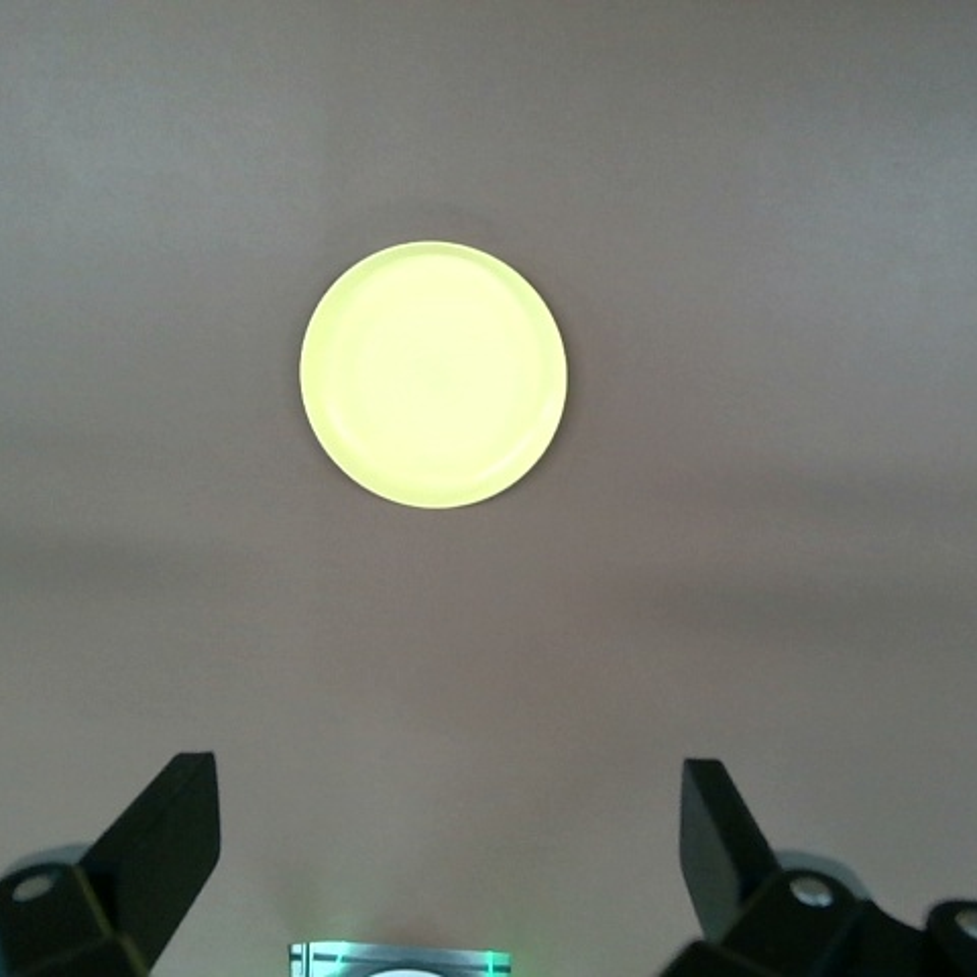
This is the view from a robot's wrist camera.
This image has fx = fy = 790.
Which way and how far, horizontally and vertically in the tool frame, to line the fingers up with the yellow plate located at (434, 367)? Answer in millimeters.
Left: 39 mm, then up: 101 mm.
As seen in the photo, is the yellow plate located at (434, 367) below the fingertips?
No.
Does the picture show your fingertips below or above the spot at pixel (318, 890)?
Above.
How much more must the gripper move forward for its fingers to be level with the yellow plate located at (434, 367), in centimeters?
40.9 cm.
